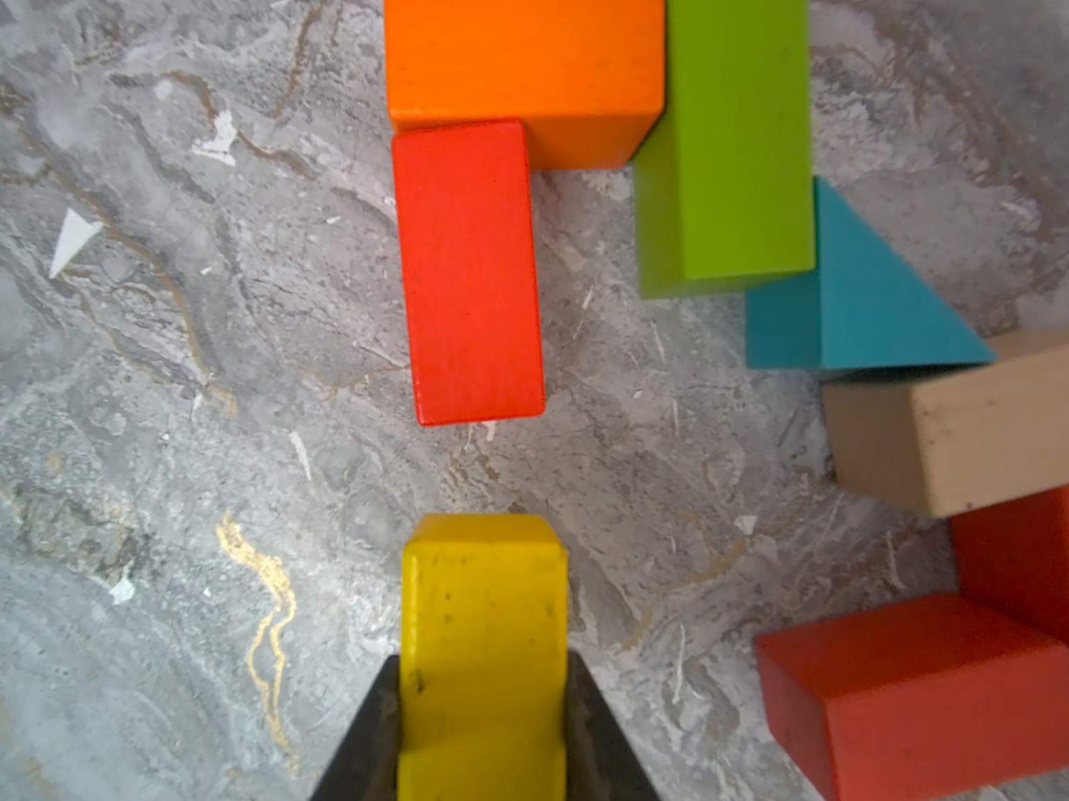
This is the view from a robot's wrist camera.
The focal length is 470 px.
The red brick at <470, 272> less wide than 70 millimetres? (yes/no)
Yes.
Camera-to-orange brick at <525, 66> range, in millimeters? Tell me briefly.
101 millimetres.
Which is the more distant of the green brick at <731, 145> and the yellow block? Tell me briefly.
The more distant is the green brick.
